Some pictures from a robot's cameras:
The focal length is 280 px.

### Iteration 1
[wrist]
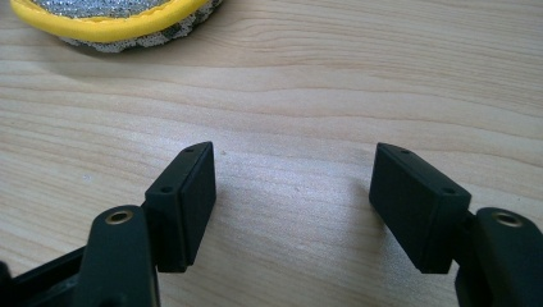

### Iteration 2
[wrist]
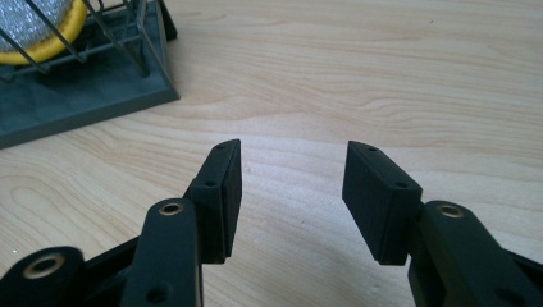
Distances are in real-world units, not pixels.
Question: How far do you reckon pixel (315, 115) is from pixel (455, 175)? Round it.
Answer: 3 inches

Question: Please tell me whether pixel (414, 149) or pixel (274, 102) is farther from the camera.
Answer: pixel (274, 102)

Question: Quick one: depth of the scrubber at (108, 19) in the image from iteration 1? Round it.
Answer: 5 inches

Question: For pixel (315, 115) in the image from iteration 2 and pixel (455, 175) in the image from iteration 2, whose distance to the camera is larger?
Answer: pixel (315, 115) in the image from iteration 2

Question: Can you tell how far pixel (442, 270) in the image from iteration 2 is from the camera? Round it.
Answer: 2 inches

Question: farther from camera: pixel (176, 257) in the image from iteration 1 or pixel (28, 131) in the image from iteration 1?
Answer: pixel (28, 131) in the image from iteration 1

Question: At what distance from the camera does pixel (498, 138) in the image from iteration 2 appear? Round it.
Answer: 6 inches

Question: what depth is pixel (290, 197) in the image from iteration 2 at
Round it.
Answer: 6 inches

